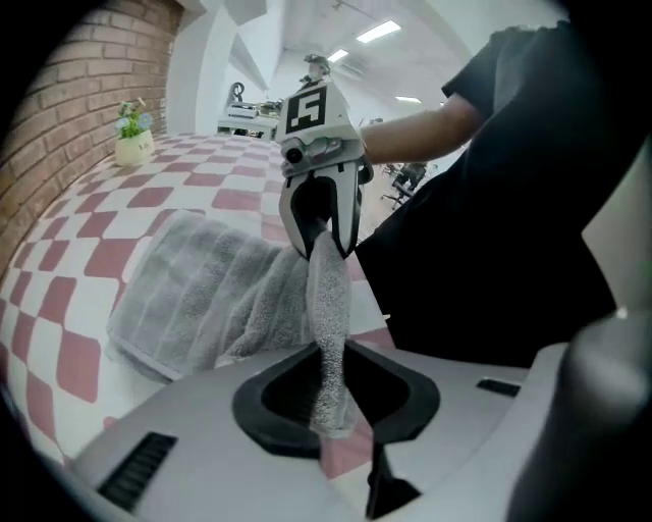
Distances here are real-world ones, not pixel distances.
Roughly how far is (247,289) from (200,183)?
0.27 metres

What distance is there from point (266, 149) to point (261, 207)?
415 mm

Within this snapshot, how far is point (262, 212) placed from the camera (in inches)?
9.51

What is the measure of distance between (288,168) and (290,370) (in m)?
0.20

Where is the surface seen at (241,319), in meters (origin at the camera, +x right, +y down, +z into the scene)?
(-0.084, 0.053, 0.132)

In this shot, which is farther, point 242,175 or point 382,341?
point 242,175

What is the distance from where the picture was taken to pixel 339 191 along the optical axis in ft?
0.47

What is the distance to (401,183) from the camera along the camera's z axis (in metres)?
2.65

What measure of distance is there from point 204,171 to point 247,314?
0.35 metres

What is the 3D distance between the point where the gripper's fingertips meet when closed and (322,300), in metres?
0.03

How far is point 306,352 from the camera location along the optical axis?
9.0cm

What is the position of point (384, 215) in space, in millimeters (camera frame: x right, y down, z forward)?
(914, -822, 2417)

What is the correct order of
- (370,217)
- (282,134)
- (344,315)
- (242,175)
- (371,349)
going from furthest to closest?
1. (370,217)
2. (242,175)
3. (282,134)
4. (344,315)
5. (371,349)

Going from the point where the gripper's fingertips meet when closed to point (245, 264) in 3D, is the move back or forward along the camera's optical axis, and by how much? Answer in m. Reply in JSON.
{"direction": "forward", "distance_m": 0.050}

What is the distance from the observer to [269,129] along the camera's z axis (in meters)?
1.01

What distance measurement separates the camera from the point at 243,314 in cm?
13.5

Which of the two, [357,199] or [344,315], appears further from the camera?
[357,199]

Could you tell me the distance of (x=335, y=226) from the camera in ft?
0.47

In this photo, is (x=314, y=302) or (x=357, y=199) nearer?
(x=314, y=302)

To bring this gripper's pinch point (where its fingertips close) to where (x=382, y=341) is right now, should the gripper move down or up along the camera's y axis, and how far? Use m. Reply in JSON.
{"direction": "down", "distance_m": 0.042}

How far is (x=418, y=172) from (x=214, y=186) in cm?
345.1

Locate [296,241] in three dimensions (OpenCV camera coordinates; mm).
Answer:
(-35, -26, 164)

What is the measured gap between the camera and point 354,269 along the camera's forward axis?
0.24m

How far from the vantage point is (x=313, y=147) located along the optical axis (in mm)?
143

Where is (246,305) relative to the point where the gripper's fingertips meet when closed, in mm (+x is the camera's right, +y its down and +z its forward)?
(-91, -13, 29)

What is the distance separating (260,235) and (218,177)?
20.5 centimetres

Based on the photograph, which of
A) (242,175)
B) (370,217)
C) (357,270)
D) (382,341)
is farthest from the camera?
(370,217)
